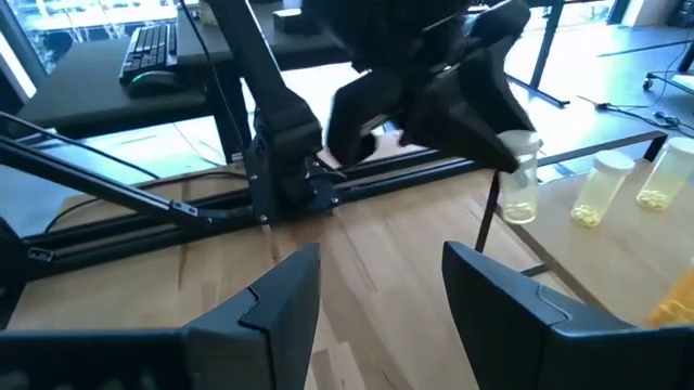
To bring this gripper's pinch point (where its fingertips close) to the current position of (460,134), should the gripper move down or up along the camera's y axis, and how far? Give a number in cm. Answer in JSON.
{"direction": "up", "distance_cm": 5.6}

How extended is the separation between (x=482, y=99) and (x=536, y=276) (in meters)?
0.294

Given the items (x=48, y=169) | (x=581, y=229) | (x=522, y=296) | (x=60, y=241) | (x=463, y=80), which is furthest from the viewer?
(x=60, y=241)

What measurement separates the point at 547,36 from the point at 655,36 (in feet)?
7.751

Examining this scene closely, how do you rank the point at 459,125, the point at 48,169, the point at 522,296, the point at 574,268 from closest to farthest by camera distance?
the point at 522,296 → the point at 459,125 → the point at 574,268 → the point at 48,169

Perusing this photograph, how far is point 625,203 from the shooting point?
321 millimetres

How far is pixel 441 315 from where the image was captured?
1.303ft

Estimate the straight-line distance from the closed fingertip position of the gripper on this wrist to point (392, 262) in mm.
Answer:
360

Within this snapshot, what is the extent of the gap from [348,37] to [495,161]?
12.4cm

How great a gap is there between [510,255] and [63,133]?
83.2 centimetres

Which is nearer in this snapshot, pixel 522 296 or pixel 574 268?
pixel 522 296

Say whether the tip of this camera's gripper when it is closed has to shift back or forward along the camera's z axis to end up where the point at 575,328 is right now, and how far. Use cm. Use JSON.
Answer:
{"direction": "back", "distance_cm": 5.2}

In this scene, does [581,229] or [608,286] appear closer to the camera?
[608,286]

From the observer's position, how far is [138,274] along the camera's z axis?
0.450 meters

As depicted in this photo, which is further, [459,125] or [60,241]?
[60,241]

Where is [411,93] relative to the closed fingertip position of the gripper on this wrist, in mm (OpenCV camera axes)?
(24, -78, 98)

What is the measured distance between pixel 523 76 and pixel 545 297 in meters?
3.537

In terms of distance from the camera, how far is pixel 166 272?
0.452 metres

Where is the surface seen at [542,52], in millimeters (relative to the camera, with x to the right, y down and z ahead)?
(1558, -1174, 2868)

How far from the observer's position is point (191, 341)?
0.114ft

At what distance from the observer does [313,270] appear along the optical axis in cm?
8.9

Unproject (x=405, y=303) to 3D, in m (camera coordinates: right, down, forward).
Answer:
(0.060, 0.128, 0.411)

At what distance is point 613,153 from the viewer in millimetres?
278

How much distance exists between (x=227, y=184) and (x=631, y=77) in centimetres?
382.4

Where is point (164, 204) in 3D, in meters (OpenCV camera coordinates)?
(-0.246, 0.012, 0.454)

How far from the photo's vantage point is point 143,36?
1003 mm

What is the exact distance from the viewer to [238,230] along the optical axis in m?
0.512
